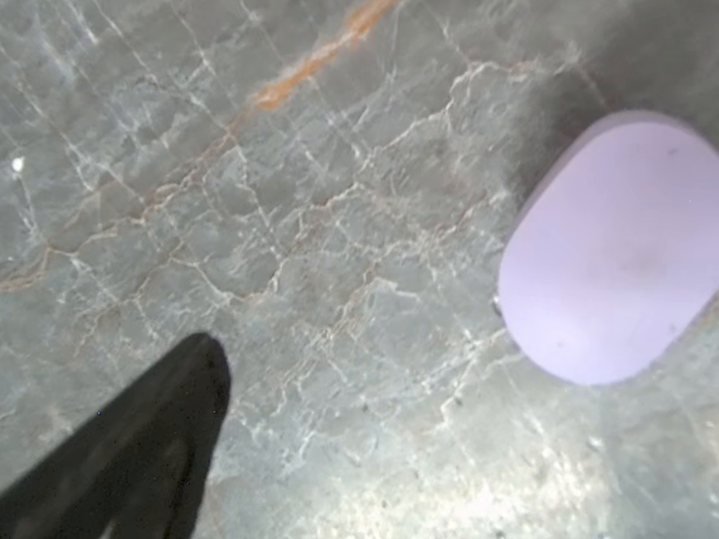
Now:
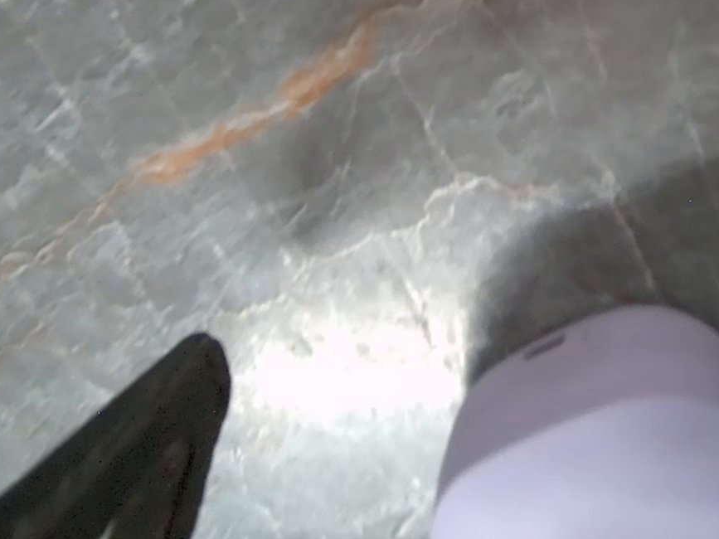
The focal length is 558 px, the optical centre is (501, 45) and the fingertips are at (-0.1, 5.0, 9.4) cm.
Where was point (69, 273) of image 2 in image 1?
[203, 194]
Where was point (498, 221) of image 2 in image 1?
[501, 94]
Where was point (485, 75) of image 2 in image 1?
out of view
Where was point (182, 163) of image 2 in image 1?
[282, 91]
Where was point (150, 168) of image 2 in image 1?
[261, 99]
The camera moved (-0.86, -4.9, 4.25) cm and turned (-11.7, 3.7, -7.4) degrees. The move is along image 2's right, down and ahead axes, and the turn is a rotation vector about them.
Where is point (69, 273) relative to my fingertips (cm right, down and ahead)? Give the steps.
In image 1: (203, 194)
Lens distortion: small
With the camera's turn undone = (203, 194) rotated by (11.7, -3.7, 7.4) degrees = (154, 38)
Shift in y = 38 - 273 = -235 px
Pixels from centre = 38 - 45 = -7 px
Depth = (focal length * move down - pixels from centre * move ahead) / shift = (558 * (-4.9) - (-7) * 4.25) / (-235) = (-2734.2 - (-29.75)) / (-235) = -2704.45 / (-235) = 11.5 cm
Right of the camera ~ -8.9 cm
Down from the camera ~ 4.4 cm
Offset = (right, down, depth) - fingertips = (-8.9, 4.4, 11.5) - (-0.1, 5.0, 9.4) = (-8.8, -0.6, 2.1) cm
Between the fingers? no
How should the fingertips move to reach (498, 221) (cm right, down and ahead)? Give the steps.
In image 1: (501, 94)
Lens distortion: small
With the camera's turn undone = (501, 94) rotated by (11.7, -3.7, 7.4) degrees = (466, -23)
Shift in y = -23 - 221 = -244 px
Pixels from centre = -23 - 45 = -68 px
Depth = (focal length * move down - pixels from centre * move ahead) / shift = (558 * (-4.9) - (-68) * 4.25) / (-244) = (-2734.2 - (-289)) / (-244) = -2445.2 / (-244) = 10.0 cm
Right of the camera ~ 0.0 cm
Down from the camera ~ 3.0 cm
Offset = (right, down, depth) - fingertips = (0.0, 3.0, 10.0) - (-0.1, 5.0, 9.4) = (0.1, -2.0, 0.6) cm
Between the fingers? maybe
